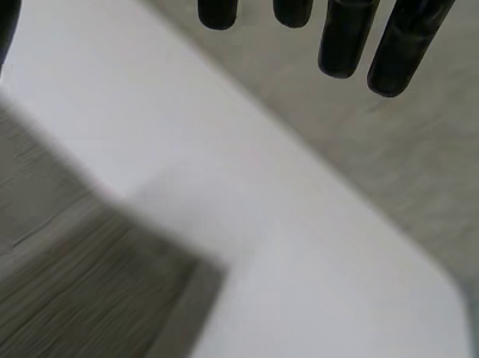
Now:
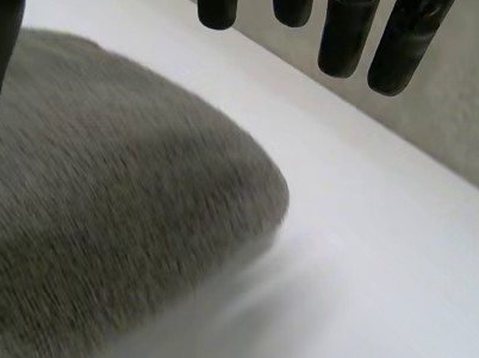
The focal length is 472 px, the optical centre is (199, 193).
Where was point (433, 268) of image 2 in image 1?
[66, 102]
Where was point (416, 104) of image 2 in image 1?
out of view
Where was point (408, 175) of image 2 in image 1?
[105, 21]
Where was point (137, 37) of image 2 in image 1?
out of view
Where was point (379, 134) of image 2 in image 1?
out of view
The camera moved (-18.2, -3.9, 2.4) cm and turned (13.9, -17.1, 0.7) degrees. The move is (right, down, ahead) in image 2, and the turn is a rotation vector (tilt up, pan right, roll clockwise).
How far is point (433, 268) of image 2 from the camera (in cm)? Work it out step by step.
Match in image 1: (66, 102)
Lens distortion: small
Without the rotation = (66, 102) rotated by (-13.9, 17.1, -0.7) degrees = (211, 220)
Parallax in x = 211 − 433 = -222 px
Pixels from centre = 211 − 199 = 12 px
Depth = (focal length × move right − pixels from centre × move ahead) / parallax = (472 × (-18.2) − 12 × 2.4) / (-222) = (-8590.4 − 28.8) / (-222) = -8619.2 / (-222) = 38.8 cm
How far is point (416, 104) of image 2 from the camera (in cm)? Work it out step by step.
Match in image 1: out of view, so can't triangulate
Depth by eye ≈ 63.1 cm
